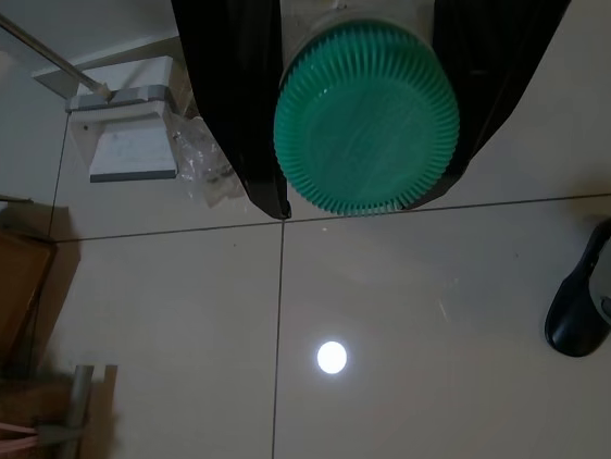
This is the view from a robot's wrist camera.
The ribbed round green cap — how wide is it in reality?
1.1 inches
